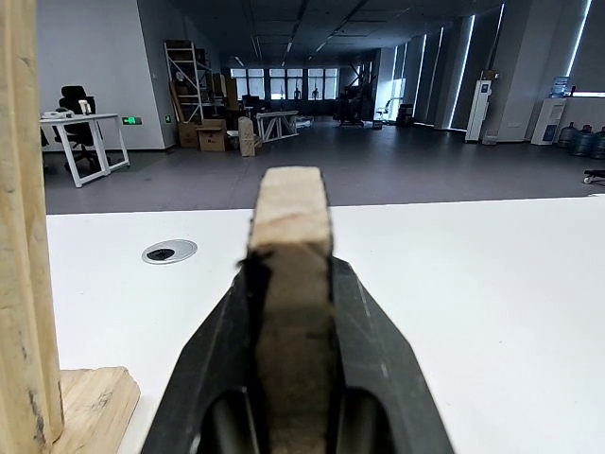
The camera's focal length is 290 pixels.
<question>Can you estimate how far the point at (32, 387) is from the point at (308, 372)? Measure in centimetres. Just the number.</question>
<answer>9.5</answer>
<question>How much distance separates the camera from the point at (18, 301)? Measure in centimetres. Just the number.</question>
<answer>8.5</answer>
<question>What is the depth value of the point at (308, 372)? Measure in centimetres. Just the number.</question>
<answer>6.3</answer>
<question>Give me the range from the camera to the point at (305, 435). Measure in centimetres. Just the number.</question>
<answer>6.5</answer>
